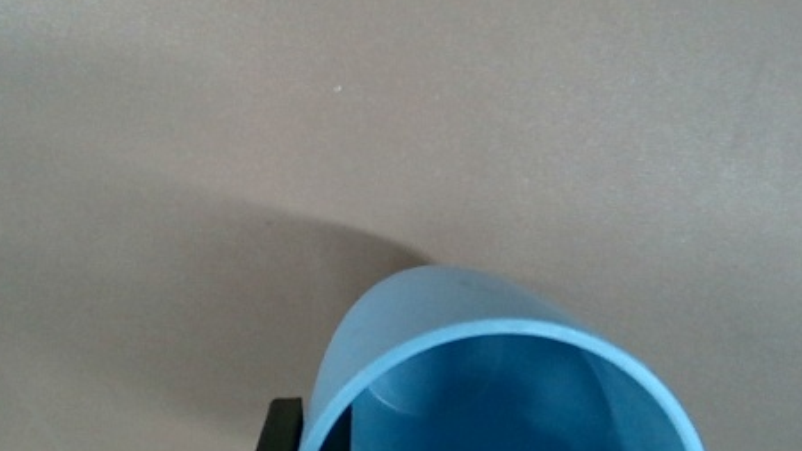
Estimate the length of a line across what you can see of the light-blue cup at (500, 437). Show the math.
Real span ~ 7.2 cm
Edge pixels: (305, 431), (701, 444)
Span in the image = sqrt((701 - 305)**2 + (444 - 431)**2) = 396 px
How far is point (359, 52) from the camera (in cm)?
21.3
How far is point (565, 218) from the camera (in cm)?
22.1
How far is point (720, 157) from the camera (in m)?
0.22
